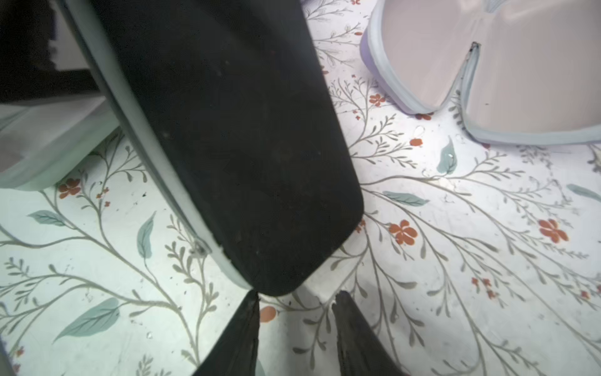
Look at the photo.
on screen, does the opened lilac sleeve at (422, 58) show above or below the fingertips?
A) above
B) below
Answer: A
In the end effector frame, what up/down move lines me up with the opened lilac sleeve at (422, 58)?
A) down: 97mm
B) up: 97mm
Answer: B
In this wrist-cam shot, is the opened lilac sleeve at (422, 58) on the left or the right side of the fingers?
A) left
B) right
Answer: B
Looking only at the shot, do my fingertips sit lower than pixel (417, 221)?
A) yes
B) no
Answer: A
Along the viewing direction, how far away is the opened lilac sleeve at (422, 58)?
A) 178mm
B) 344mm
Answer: A
